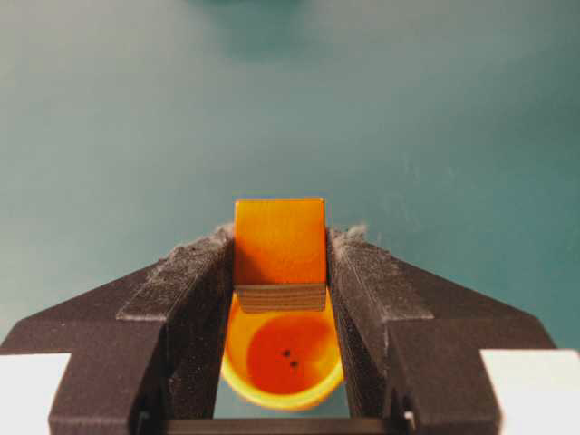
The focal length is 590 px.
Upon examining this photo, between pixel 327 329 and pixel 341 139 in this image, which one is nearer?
pixel 327 329

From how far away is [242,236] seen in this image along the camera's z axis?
0.16m

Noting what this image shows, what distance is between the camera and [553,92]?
0.36 metres

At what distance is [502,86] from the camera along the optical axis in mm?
360

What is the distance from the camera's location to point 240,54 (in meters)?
0.39

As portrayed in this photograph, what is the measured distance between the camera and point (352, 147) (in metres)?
0.35

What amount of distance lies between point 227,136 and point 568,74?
0.697 ft

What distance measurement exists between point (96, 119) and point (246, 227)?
0.25 metres

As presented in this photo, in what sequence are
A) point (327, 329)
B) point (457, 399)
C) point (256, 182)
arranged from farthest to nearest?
point (256, 182)
point (327, 329)
point (457, 399)

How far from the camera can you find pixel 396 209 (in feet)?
1.09

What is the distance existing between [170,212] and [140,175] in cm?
3.3

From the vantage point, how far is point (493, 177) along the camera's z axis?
1.101 feet

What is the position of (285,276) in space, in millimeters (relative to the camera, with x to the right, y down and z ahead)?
(0, 13, 155)

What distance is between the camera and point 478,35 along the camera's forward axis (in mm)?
378

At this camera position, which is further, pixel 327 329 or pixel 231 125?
pixel 231 125

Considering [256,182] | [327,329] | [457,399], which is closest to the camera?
[457,399]

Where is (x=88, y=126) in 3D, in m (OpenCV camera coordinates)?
(-0.125, -0.063, 0.372)

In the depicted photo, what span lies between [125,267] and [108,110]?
0.11 m

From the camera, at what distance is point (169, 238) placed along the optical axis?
0.33 meters

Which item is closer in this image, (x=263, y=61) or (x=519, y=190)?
(x=519, y=190)

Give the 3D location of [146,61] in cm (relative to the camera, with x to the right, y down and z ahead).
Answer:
(-9.3, -11.0, 39.2)

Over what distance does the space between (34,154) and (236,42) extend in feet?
0.49
